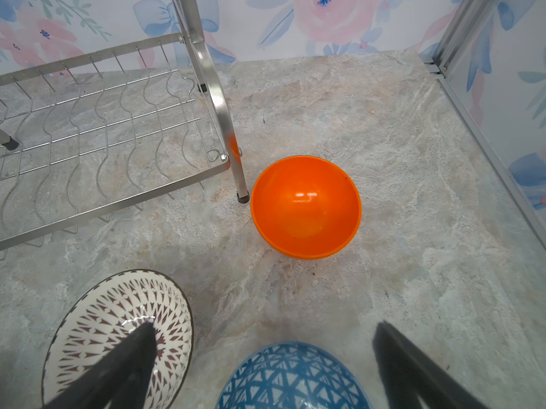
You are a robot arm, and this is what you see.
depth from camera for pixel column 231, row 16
401 millimetres
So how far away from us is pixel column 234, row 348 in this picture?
230 millimetres
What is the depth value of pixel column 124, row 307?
225 millimetres
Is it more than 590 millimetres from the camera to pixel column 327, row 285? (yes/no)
no
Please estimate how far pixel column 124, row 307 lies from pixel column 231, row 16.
446 millimetres
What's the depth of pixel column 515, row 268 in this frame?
263 millimetres
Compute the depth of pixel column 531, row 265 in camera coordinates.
265 millimetres
